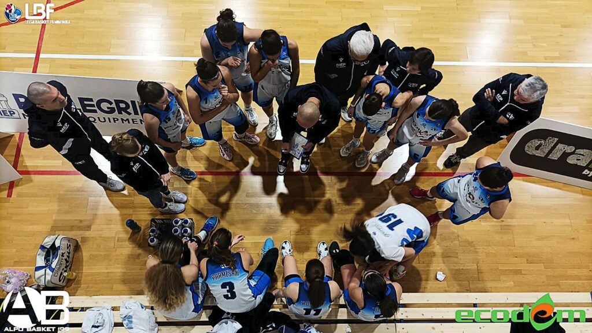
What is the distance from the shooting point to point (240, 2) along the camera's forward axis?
21.2ft

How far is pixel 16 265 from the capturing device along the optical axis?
4.77m

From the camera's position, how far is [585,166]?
5.06 metres

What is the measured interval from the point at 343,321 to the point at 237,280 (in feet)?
5.33

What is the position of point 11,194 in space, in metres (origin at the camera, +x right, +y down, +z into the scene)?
(-3.96, 0.39, 5.11)

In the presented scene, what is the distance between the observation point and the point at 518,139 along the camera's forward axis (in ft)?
15.9

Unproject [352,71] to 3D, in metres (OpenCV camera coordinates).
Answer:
(0.68, -1.14, 4.39)

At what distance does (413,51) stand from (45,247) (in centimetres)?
508

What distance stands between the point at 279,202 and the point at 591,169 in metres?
4.36

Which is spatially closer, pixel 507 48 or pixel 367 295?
pixel 367 295

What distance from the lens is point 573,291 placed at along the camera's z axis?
4.88m

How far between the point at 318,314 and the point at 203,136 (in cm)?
263

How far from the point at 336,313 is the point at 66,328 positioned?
322 centimetres

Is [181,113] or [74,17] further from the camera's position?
[74,17]

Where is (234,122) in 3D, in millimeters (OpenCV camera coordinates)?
(-825, -585, 4914)

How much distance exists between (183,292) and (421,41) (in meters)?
5.43

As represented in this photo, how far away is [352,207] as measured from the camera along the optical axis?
5.23 m

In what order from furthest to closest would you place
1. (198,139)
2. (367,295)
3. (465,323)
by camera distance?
1. (198,139)
2. (465,323)
3. (367,295)

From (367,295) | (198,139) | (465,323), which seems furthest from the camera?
(198,139)

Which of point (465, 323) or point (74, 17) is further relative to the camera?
point (74, 17)

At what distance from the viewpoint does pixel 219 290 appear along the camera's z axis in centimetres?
366

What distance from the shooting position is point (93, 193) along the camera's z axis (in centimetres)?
520

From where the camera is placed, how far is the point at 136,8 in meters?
6.33
